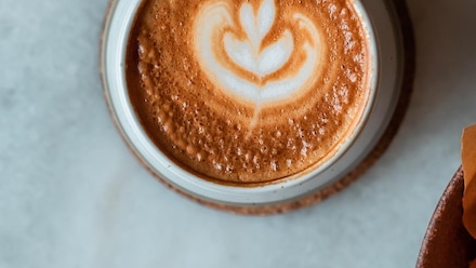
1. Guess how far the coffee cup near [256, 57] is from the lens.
around 38.6 centimetres
